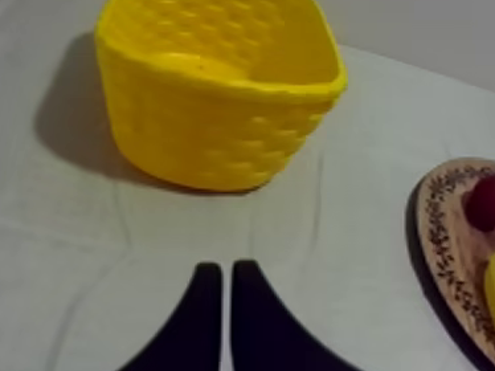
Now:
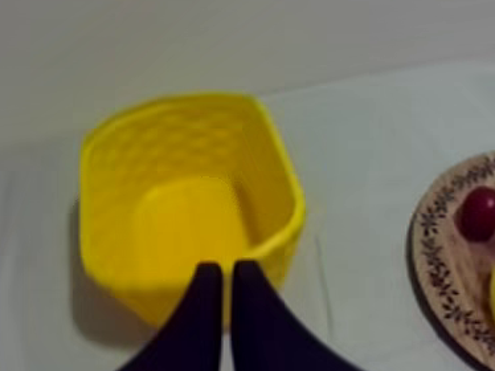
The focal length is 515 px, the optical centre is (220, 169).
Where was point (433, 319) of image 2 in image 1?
[423, 273]
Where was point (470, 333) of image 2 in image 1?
[460, 300]
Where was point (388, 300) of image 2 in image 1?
[380, 240]
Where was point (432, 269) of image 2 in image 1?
[432, 228]
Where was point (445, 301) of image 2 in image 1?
[440, 260]
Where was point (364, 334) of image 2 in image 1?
[348, 260]
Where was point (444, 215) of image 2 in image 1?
[452, 190]
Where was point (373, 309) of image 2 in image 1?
[363, 242]
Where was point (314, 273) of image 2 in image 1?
[309, 186]
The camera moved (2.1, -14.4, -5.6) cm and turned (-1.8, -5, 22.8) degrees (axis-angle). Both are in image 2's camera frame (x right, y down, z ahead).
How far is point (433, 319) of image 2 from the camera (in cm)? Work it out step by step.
In image 1: (423, 273)
Lens distortion: too large to triangulate
Depth: about 44.3 cm
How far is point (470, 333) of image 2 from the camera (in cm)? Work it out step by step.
In image 1: (460, 300)
Lens distortion: too large to triangulate
Depth: about 41.1 cm
